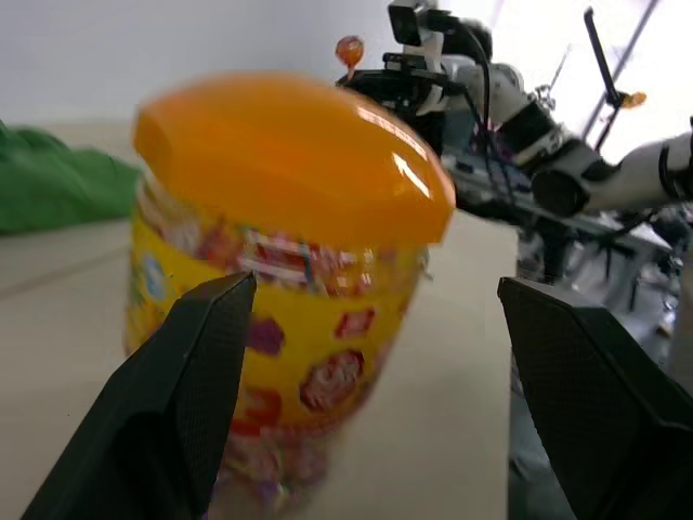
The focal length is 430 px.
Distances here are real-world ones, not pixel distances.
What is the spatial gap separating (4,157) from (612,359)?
0.444m

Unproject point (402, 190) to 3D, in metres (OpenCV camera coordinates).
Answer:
(0.017, -0.021, 0.127)

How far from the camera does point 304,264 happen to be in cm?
12.5

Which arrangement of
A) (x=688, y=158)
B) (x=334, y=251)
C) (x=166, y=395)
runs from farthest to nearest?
(x=688, y=158) > (x=334, y=251) > (x=166, y=395)

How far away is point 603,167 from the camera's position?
43.7cm

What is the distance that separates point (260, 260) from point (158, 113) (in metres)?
0.055

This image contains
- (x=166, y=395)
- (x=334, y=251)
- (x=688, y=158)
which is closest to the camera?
(x=166, y=395)

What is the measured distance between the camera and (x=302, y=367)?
0.140 metres

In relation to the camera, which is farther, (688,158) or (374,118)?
(688,158)

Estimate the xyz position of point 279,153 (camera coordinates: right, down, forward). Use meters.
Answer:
(-0.018, -0.030, 0.118)

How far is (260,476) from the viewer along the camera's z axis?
175 millimetres

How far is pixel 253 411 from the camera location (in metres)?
0.148

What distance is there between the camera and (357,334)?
144 millimetres

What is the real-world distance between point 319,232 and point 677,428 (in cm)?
8.8

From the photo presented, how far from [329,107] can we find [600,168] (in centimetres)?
40.9

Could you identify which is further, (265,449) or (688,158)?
(688,158)

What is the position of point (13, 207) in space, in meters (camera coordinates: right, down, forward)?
(-0.280, -0.046, 0.354)

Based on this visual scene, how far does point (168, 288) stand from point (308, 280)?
0.157 ft

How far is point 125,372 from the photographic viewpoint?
0.203ft

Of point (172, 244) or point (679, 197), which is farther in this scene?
point (679, 197)

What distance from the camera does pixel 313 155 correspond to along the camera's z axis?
0.392ft

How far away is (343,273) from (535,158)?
40.7 centimetres

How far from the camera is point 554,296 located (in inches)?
3.23
